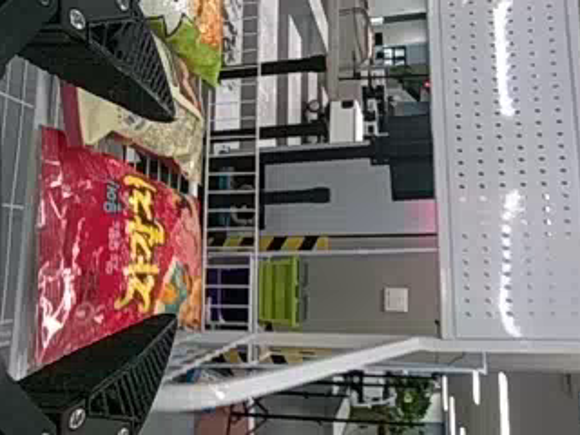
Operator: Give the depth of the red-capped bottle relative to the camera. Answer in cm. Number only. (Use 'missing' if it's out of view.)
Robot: missing
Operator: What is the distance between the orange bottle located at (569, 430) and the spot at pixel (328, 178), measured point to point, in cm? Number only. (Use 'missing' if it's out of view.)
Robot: missing
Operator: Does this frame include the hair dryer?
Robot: No.
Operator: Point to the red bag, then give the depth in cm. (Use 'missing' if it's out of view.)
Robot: (104, 243), 34 cm
